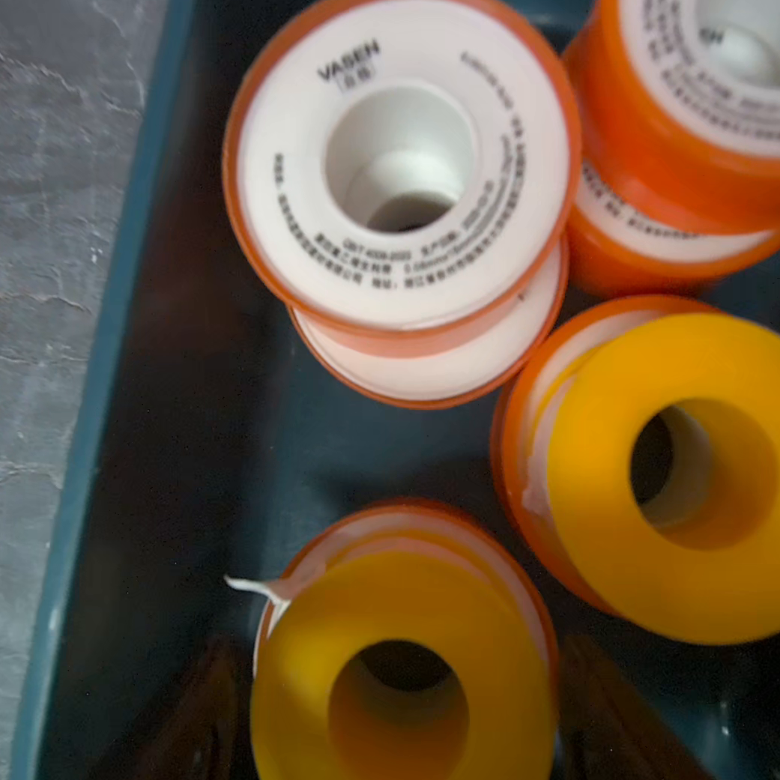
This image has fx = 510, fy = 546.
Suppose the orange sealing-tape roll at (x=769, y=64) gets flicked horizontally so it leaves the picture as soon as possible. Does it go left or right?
Right
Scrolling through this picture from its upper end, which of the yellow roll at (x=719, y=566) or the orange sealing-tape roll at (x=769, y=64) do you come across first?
The orange sealing-tape roll
